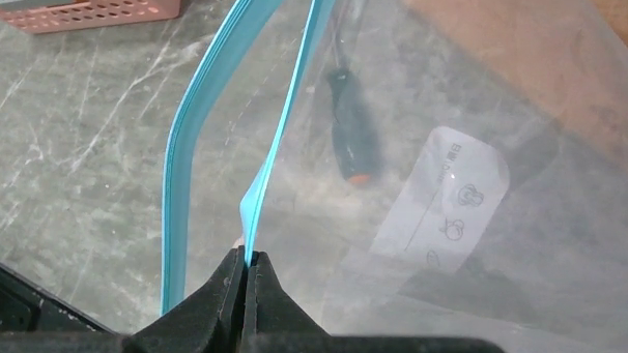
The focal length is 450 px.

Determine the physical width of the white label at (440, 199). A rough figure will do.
6 cm
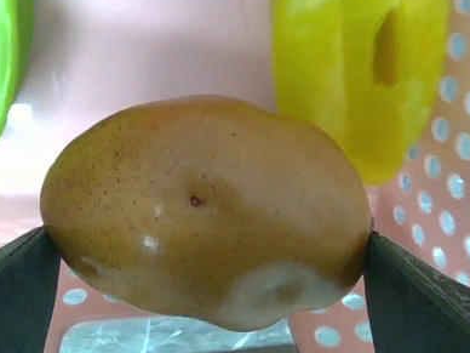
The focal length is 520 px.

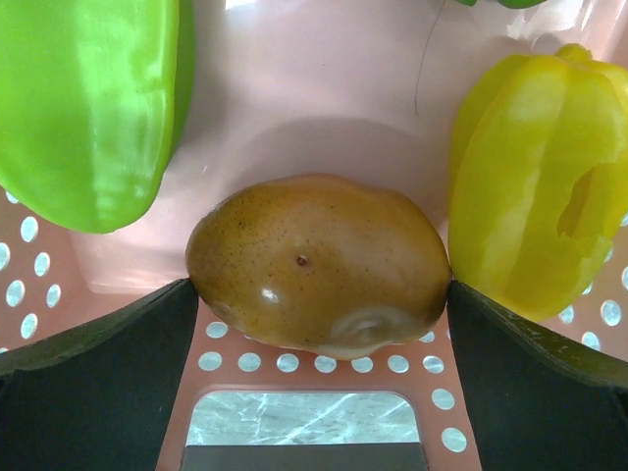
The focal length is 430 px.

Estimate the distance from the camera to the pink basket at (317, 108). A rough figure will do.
15 cm
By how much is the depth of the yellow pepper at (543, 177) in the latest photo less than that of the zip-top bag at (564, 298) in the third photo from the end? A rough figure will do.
17 cm
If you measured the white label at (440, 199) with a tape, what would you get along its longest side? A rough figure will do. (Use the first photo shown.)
10 cm
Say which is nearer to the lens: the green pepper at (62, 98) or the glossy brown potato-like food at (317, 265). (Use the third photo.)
The green pepper
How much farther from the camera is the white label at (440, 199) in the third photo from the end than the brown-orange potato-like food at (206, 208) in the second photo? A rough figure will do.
20 cm
